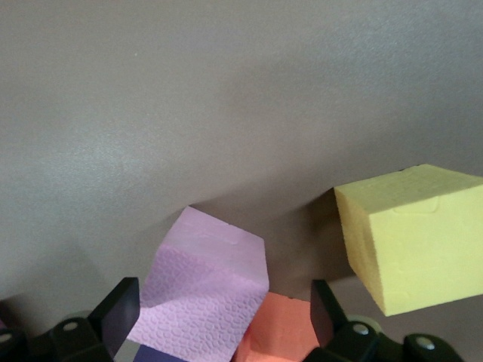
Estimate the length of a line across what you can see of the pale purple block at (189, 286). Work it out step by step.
True size: about 5.7 cm
Edge pixels: (150, 269), (254, 314)
Size in pixels = sqrt((254 - 150)^2 + (314 - 269)^2) = 113 px
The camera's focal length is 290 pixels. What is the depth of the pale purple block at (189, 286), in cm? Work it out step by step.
Depth = focal length * true size / size in pixels = 290 * 5.7 / 113 = 14.6 cm
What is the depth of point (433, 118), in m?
0.19
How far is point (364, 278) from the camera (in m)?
0.18
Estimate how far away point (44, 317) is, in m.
0.22
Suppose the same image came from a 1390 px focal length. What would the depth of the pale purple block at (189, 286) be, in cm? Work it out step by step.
Depth = focal length * true size / size in pixels = 1390 * 5.7 / 113 = 70.1 cm
